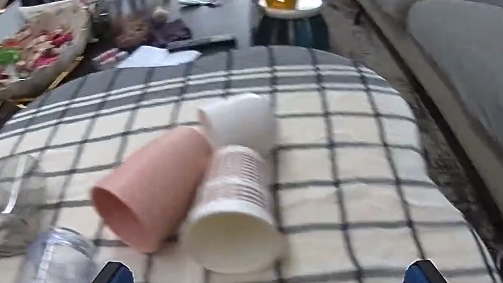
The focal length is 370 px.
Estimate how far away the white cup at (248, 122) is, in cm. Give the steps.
Physical size: about 7.3 cm
Edges: (199, 115), (277, 127)
Apparent size = sqrt((277 - 199)^2 + (127 - 115)^2) = 79 px
Depth = focal length * physical size / apparent size = 370 * 7.3 / 79 = 34.2 cm
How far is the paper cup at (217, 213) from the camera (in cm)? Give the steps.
Physical size: about 6.3 cm
Edges: (187, 221), (271, 201)
Apparent size = sqrt((271 - 187)^2 + (221 - 201)^2) = 86 px
Depth = focal length * physical size / apparent size = 370 * 6.3 / 86 = 27.1 cm
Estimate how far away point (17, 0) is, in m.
1.73
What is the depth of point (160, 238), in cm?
27.8
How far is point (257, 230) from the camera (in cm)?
25.3
